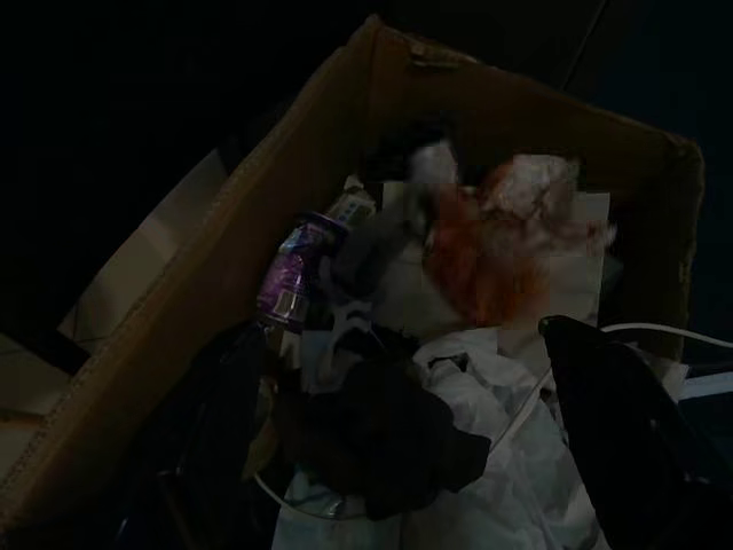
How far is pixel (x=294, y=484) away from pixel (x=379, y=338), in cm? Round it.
About 13 centimetres.

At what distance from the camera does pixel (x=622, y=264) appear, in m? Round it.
About 0.42 metres.

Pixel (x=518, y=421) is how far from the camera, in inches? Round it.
About 12 inches.

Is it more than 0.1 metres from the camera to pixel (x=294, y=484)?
Yep.

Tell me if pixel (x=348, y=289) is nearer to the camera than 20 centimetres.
Nope.

